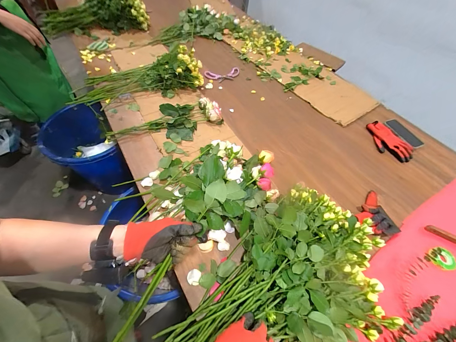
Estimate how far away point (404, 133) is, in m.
0.85
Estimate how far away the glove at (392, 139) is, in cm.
82.9
